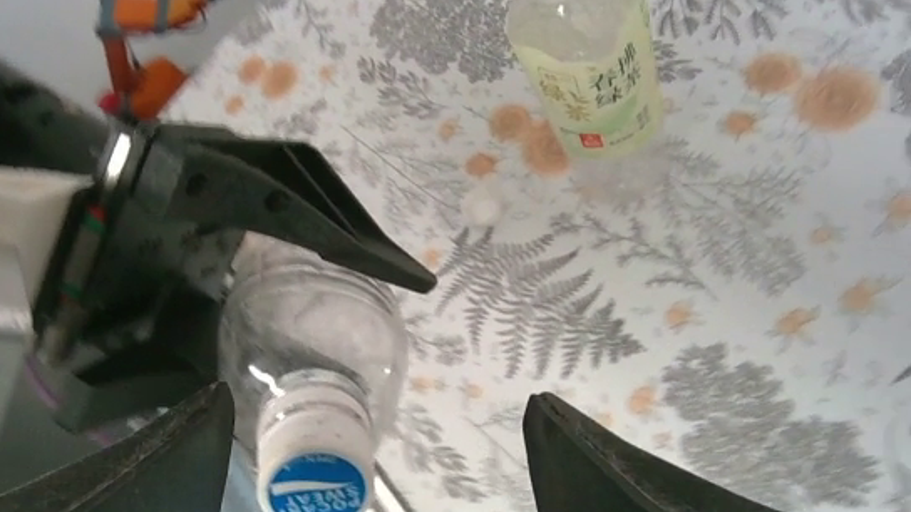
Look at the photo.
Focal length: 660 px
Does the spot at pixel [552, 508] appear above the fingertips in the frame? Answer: No.
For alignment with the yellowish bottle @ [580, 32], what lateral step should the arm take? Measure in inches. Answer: About 3.5 inches to the right.
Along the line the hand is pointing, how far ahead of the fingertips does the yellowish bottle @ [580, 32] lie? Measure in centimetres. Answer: 20.6 centimetres or so.
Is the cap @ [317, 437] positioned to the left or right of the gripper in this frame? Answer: Looks like left.
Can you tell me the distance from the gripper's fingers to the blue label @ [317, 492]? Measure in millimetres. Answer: Around 30 millimetres, I'd say.
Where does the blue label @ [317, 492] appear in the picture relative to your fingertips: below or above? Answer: In the picture, the blue label @ [317, 492] is below the fingertips.
